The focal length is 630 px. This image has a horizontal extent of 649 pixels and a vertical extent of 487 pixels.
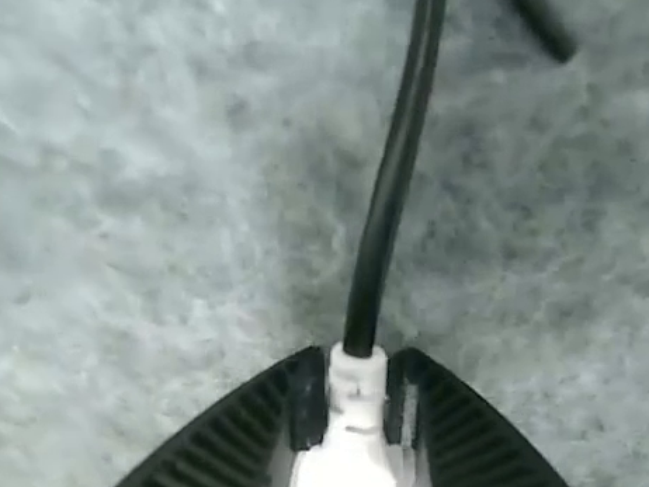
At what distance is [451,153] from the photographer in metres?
0.104

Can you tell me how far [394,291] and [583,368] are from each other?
0.132 ft

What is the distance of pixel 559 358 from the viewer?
0.117 m

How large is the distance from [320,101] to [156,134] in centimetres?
2.8

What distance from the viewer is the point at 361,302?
109mm

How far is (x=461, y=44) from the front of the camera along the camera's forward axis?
0.320 feet

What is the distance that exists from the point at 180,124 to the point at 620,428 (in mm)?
101

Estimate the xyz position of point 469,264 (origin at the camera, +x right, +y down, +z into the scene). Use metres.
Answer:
(0.026, 0.004, 0.111)

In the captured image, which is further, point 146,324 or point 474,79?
point 146,324

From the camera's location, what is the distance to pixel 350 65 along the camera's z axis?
100mm

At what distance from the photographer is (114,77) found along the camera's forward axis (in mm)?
105

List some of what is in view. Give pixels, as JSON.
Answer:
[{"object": "white plug", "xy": [350, 472]}]

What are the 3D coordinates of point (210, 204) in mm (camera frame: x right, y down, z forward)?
(-20, -7, 112)

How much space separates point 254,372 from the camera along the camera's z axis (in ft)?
0.408

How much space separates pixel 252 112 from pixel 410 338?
0.050 m

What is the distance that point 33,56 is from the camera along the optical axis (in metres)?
0.105
